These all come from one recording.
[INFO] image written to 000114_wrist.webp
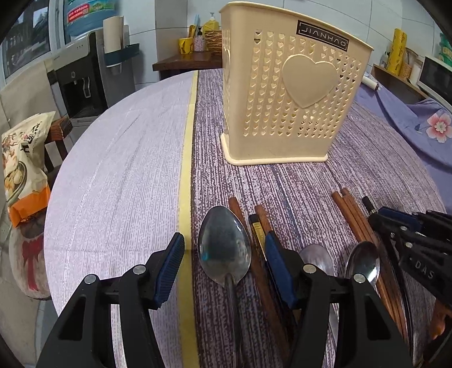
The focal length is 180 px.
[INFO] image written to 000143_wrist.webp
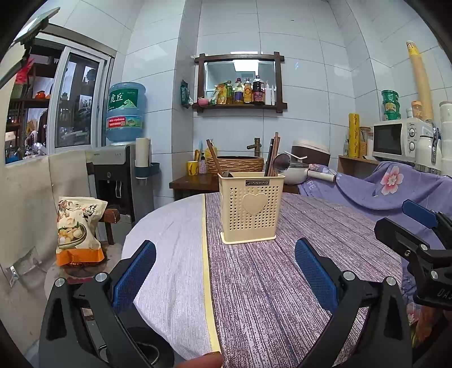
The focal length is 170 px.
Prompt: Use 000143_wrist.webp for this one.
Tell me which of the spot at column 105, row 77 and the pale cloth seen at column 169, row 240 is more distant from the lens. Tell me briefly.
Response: It's the spot at column 105, row 77.

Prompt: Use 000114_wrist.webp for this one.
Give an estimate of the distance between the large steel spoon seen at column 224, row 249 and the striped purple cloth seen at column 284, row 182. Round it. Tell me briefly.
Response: Just about 10 cm.

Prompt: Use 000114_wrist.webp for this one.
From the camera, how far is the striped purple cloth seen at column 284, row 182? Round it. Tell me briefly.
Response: Roughly 17 cm from the viewpoint.

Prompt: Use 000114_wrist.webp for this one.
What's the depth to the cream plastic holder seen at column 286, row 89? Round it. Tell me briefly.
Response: The camera is 13 cm from the cream plastic holder seen at column 286, row 89.

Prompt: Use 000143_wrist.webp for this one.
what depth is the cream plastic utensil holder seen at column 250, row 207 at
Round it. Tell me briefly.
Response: I'd say 37 cm.

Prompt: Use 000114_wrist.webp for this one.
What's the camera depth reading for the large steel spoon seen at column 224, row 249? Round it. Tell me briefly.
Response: 11 cm.

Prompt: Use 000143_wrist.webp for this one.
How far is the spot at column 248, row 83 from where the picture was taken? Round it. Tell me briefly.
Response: 119 cm.

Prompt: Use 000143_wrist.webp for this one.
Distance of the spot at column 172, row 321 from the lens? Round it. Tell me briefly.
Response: Somewhere near 17 cm.

